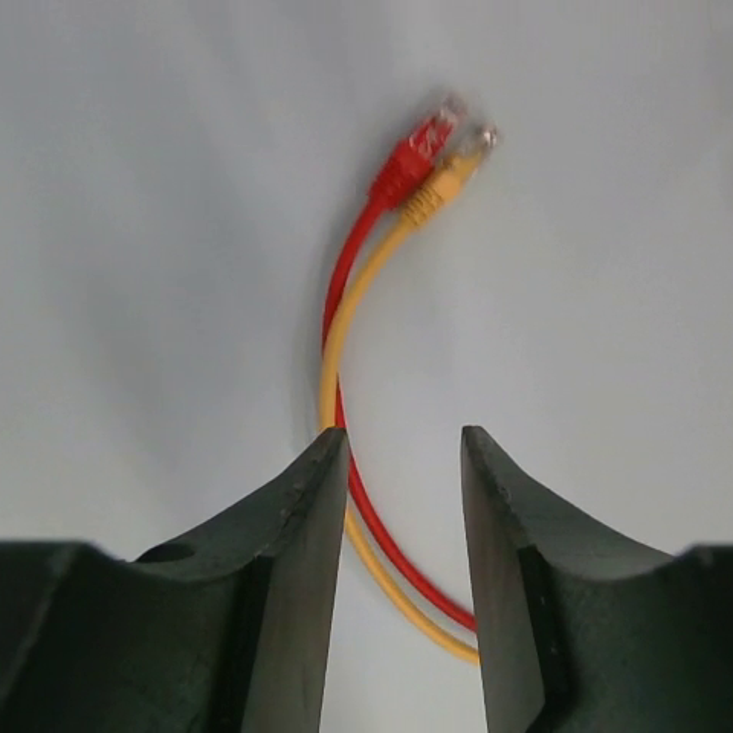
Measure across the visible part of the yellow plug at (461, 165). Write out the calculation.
Physical size ≈ 4.3 cm
Edges: (409, 224), (494, 128)
Size in the image = √((494 − 409)² + (224 − 128)²) = 128 px
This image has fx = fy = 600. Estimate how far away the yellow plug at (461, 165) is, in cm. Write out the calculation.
Distance = focal length × physical size / size in the image = 600 × 4.3 / 128 = 20.2 cm
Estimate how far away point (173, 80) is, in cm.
19.6
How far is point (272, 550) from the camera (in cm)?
7.5
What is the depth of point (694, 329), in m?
0.23
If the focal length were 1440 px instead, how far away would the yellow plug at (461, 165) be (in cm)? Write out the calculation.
Distance = focal length × physical size / size in the image = 1440 × 4.3 / 128 = 48.4 cm
